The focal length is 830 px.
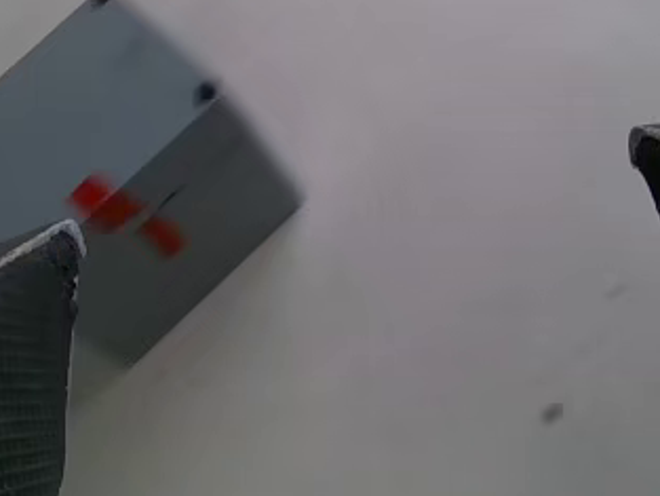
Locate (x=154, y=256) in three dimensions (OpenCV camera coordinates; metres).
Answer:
(-0.045, 0.002, 0.210)

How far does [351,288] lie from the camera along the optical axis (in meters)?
0.218

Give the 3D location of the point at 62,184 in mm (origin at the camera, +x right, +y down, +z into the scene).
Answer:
(-63, -15, 192)

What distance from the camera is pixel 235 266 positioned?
0.756 ft

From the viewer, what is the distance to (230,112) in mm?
198

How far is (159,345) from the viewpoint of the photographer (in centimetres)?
22.8

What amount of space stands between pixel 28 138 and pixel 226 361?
0.249 feet

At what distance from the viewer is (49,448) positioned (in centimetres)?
8.3

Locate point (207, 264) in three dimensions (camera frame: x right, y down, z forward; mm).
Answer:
(-33, 4, 224)

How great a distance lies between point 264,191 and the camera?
222 mm

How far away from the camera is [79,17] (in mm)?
215

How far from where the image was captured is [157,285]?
218 mm

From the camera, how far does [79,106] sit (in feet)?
0.661
